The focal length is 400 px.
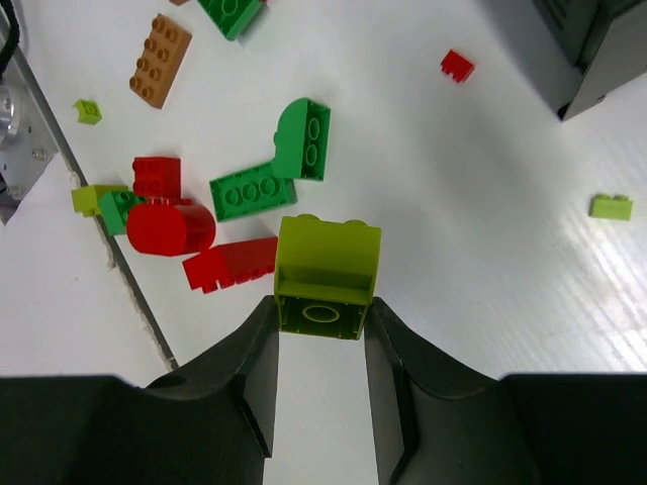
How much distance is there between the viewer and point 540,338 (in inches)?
8.60

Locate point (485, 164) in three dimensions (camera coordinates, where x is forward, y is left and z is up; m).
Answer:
(0.221, -0.086, 0.046)

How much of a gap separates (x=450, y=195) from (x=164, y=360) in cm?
27.2

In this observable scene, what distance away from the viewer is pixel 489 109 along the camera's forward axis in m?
0.218

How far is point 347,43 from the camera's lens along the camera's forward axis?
24.8cm

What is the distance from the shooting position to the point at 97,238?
1.190 feet

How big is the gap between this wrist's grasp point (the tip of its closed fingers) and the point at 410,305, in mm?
113

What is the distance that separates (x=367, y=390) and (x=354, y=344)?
1.28 inches

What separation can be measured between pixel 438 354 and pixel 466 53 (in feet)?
0.629

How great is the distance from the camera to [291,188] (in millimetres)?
270

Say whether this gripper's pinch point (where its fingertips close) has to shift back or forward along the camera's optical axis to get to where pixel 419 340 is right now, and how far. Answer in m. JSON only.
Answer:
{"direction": "back", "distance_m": 0.049}

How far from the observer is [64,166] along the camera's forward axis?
374mm

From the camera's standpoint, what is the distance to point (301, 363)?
0.942ft

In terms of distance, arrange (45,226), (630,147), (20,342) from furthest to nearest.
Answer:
(20,342)
(45,226)
(630,147)

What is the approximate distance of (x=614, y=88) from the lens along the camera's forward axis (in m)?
0.182

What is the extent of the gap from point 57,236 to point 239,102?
0.809 ft

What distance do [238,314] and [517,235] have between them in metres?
0.205

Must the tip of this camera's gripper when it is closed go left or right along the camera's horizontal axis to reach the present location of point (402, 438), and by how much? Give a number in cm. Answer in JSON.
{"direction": "right", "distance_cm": 1.7}

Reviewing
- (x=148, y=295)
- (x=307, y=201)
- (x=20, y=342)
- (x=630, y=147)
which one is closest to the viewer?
(x=630, y=147)

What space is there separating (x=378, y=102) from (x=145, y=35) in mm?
214

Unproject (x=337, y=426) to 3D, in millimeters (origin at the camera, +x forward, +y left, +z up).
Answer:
(280, -4, -127)

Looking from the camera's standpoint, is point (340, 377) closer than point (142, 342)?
Yes

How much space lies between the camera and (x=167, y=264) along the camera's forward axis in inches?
13.22

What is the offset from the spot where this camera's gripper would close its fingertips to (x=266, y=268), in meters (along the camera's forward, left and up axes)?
(0.115, 0.040, 0.008)

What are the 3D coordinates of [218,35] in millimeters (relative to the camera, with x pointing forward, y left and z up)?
(290, 82, 155)

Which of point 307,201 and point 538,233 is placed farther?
point 307,201

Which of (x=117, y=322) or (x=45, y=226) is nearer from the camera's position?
(x=117, y=322)
